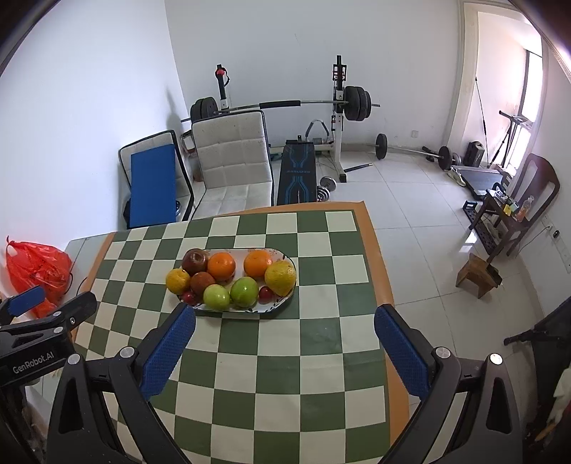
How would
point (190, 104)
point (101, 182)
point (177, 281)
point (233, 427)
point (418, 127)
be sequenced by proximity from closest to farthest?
point (233, 427)
point (177, 281)
point (101, 182)
point (190, 104)
point (418, 127)

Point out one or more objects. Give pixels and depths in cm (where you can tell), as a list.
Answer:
- white padded chair (232, 161): 115.4 cm
- oval white plate (286, 258)
- bench (298, 171): 174.3 cm
- red plastic bag (38, 271)
- dark red apple (195, 261): 45.6 cm
- green-and-cream checkered tablecloth (314, 339): 39.5 cm

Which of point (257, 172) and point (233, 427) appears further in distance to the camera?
point (257, 172)

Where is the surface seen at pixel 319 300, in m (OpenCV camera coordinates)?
(0.077, 0.123, 0.448)

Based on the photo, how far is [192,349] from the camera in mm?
390

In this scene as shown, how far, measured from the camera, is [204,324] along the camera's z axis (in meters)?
0.428

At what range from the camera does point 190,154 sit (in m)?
1.960

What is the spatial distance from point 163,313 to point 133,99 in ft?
4.940

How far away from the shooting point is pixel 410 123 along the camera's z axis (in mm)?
1968

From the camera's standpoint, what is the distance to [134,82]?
967mm

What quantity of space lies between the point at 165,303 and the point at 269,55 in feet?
7.014

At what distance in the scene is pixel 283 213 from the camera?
0.623m

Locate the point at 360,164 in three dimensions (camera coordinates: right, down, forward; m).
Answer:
(0.821, -0.831, 2.137)

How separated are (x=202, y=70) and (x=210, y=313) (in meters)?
2.236

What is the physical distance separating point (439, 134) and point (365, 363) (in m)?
2.922

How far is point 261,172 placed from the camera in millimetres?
1196

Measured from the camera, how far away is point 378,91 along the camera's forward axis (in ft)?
5.687

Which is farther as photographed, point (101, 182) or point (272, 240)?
point (101, 182)
